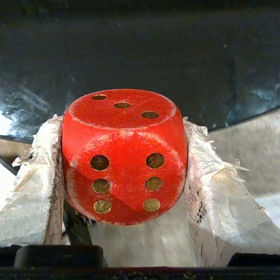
Would the spot at <225, 153> be farther from the viewpoint than the spot at <205, 102>?
(A) Yes
(B) No
A
camera to the spot at <100, 239> distance pls
(A) 1.082 metres
(B) 0.688 metres
B
So how far away from us is the black round table near <99, 59> in this picture?
(A) 0.819 metres
(B) 0.262 metres
(C) 0.464 metres
(D) 0.149 metres
B
Please tell me the depth of the spot at <211, 29> as seen from the camera.
(A) 0.080 metres
(B) 0.508 metres
(C) 0.149 metres
(D) 0.275 metres
D
What's the spatial distance between the spot at <112, 69> and the black round table near <99, 59>?
(A) 0.092 metres
(B) 0.054 metres
(C) 0.031 metres
(D) 0.018 metres
D
